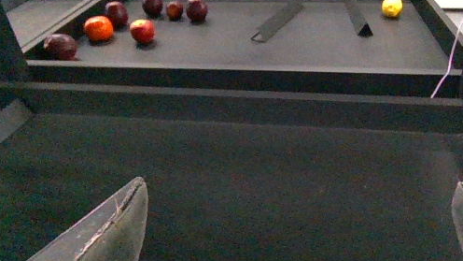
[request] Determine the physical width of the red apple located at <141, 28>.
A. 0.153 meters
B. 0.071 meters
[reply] B
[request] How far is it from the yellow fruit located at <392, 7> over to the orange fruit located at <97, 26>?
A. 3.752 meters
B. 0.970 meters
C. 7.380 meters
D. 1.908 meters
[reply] B
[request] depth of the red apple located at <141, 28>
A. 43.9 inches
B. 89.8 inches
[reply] A
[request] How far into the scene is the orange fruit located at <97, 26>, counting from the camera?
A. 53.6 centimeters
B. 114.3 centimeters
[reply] B
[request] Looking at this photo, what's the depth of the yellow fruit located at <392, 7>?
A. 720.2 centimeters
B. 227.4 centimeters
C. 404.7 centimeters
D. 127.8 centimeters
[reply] D
